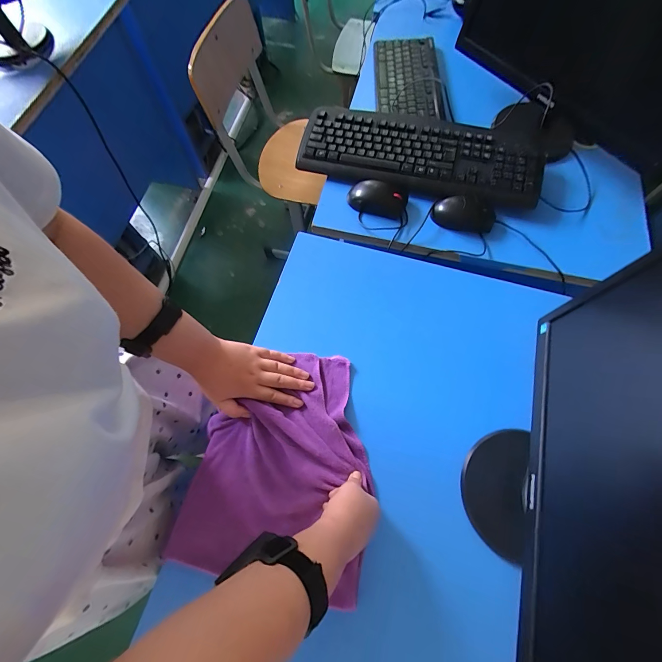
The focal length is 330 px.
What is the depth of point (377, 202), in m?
0.587
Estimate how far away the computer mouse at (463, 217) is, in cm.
59.3
